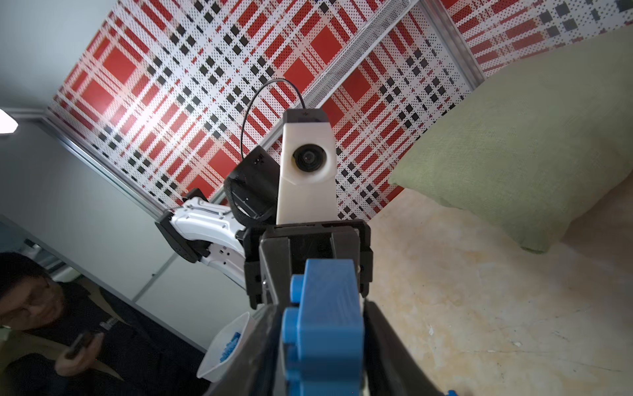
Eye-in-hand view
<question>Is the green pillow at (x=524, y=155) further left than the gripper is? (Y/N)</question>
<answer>N.</answer>
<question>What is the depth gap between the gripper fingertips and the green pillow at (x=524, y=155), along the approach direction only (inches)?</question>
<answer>9.4 in.</answer>
